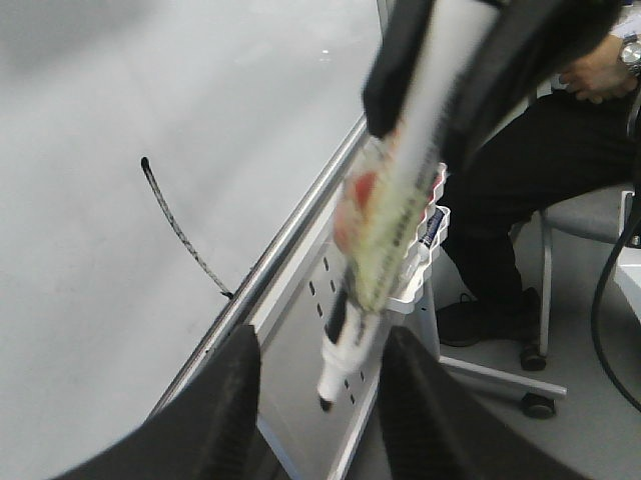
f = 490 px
Query: lateral/vertical alignment correction for the marker pen at (376, 241)
Roughly is fine.
Result: Shift 0.01 m right and 0.02 m up.
Query: How far ahead of the fingertips, along the approach axis, is the stroke at (185, 235)? Roughly is fine.
Result: Around 0.23 m forward.
Query: How should I move, left or right, to get my gripper in line with the stroke at (185, 235)?
Result: Going by the photo, left.
